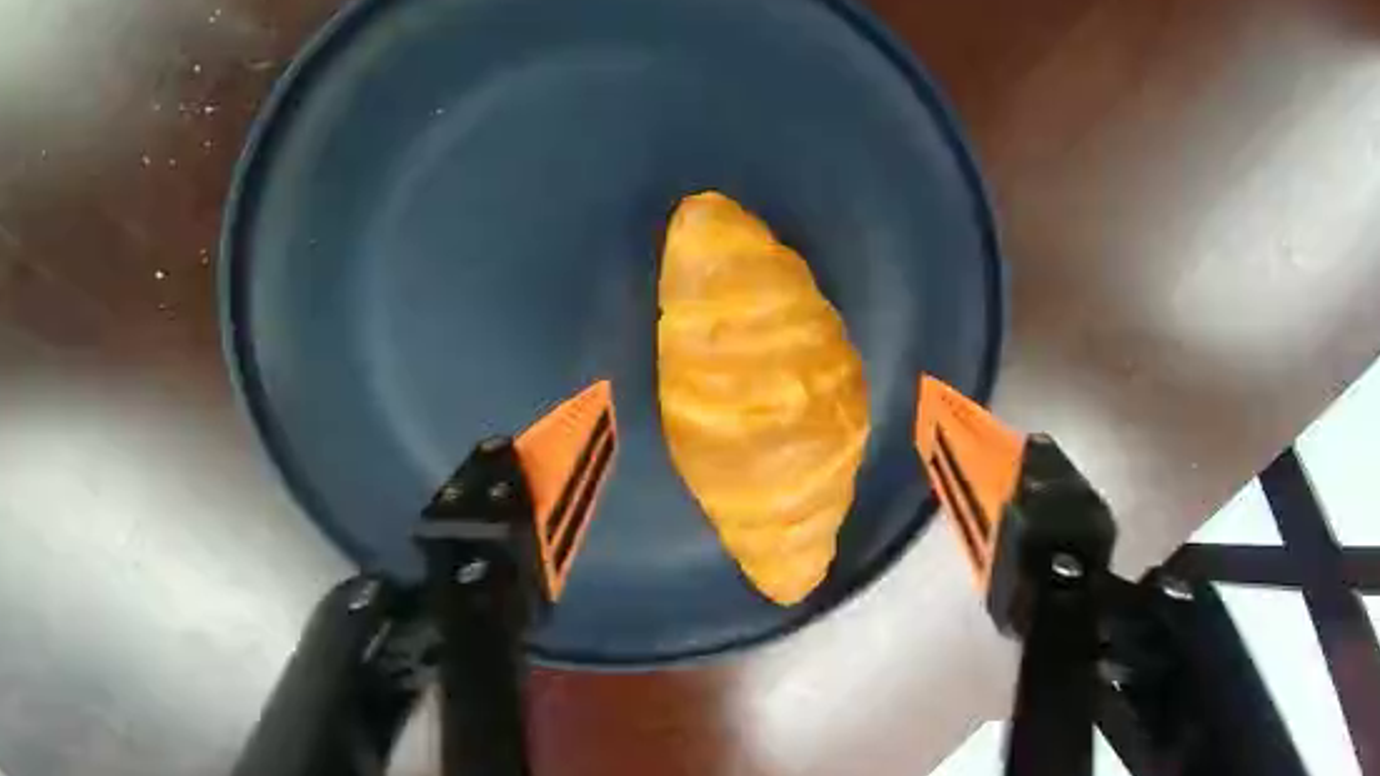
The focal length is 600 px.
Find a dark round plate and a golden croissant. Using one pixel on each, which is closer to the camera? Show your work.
Dark round plate: pixel (472, 156), depth ~ 19.6 cm
Golden croissant: pixel (760, 369), depth ~ 17.4 cm
Compare the depths: 17.4 < 19.6
Answer: golden croissant
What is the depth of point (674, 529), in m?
0.228
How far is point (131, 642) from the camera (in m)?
0.225
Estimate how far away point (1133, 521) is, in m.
0.248
